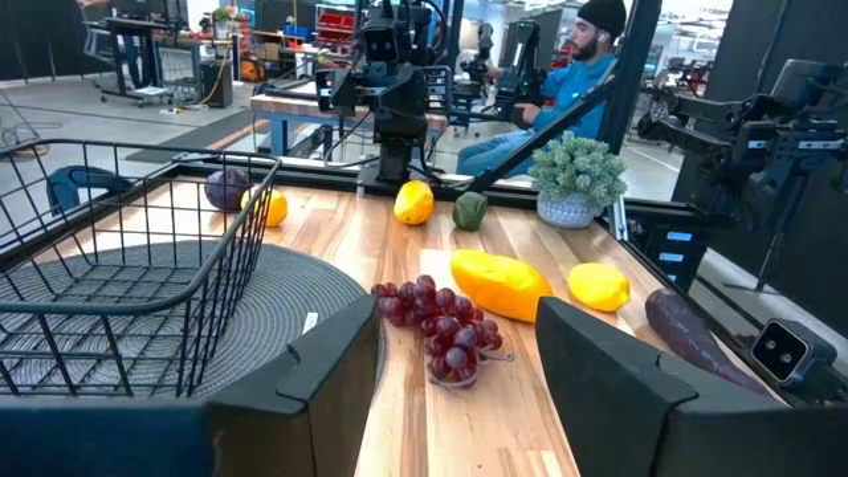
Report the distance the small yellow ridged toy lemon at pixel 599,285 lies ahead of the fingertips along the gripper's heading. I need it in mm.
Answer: approximately 327mm
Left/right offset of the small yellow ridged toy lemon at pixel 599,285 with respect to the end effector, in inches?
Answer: 7in right
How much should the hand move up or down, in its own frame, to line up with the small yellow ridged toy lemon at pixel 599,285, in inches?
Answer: 6in down
